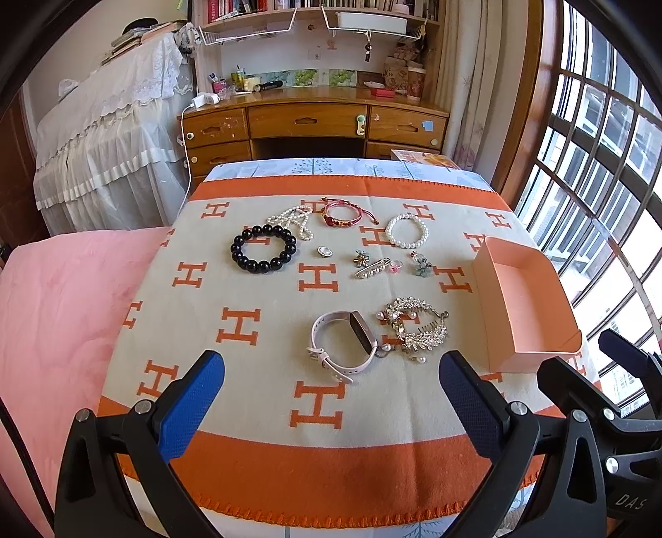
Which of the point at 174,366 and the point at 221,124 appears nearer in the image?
the point at 174,366

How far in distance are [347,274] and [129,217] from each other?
1441 mm

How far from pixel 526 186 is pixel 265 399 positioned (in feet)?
3.47

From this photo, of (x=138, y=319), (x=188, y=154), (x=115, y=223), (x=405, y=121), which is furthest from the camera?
(x=115, y=223)

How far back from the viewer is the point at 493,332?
234 mm

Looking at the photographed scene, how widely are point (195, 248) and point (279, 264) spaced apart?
14.2cm

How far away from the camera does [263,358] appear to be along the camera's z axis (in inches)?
9.35

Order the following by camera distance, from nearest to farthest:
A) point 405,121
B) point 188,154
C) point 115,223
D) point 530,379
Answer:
point 530,379 → point 405,121 → point 188,154 → point 115,223

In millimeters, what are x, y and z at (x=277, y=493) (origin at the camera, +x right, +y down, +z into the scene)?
(-43, 177, 154)

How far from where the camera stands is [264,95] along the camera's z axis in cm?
91.3

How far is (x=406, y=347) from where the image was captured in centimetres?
24.2

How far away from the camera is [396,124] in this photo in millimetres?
870

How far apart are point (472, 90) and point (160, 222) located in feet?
5.33

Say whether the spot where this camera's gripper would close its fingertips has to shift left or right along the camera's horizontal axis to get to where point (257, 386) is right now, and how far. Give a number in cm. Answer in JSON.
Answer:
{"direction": "left", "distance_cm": 6.7}

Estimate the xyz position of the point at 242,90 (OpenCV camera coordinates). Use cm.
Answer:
(-46.2, -101.8, 101.7)

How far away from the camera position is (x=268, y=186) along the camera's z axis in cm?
44.8

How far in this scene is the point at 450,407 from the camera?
20.2 cm

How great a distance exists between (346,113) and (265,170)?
23.49 inches

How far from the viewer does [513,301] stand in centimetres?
28.1

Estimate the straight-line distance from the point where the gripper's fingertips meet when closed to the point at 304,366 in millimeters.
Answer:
116

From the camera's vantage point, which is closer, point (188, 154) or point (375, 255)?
point (375, 255)

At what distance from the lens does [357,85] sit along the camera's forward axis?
113.9cm

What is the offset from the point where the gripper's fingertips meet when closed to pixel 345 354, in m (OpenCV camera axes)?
(0.016, 0.036, 0.112)

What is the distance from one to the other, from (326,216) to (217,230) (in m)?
0.17

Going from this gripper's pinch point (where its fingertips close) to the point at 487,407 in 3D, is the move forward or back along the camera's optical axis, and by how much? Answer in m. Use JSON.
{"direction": "back", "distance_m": 0.065}

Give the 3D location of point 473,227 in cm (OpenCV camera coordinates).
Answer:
(24.7, -9.1, 38.1)
